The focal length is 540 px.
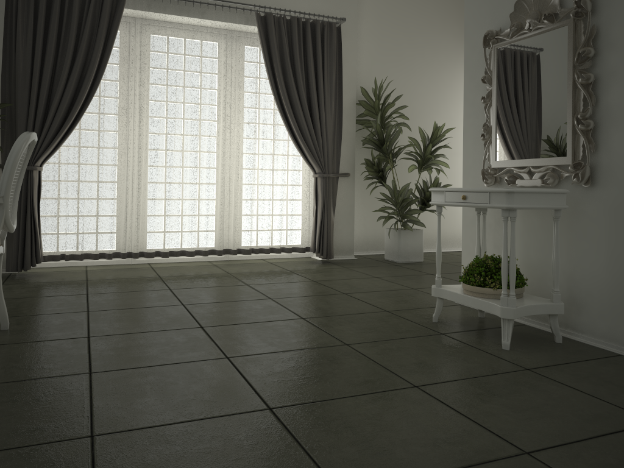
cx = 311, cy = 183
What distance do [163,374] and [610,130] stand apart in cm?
244

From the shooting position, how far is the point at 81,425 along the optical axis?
176 cm

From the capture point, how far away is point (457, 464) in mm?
1542

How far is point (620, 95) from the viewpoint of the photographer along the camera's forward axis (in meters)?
2.68

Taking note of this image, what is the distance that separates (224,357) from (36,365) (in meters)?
0.80

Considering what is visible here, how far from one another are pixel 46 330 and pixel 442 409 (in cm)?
214

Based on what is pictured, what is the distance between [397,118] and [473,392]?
16.2 feet

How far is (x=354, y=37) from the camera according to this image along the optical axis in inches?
243

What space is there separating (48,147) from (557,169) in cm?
399

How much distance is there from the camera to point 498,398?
204 centimetres

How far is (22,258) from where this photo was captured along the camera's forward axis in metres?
4.60

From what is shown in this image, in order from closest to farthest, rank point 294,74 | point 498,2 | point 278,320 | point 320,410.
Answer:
point 320,410
point 278,320
point 498,2
point 294,74

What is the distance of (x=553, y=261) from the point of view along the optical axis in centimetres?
281

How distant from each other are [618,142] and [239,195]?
3730mm

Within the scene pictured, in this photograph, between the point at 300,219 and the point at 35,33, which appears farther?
the point at 300,219

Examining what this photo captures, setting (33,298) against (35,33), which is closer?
(33,298)

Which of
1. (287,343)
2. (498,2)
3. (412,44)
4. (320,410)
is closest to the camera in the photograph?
(320,410)

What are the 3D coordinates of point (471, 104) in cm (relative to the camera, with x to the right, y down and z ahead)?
(110, -54, 372)

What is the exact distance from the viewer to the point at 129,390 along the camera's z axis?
2069 mm

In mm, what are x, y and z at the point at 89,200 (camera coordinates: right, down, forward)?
(-2090, 160, 5047)

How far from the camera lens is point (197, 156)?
5.35 meters

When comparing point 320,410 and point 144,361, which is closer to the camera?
point 320,410

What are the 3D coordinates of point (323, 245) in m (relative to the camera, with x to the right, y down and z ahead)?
(0.12, 0.65, 5.61)
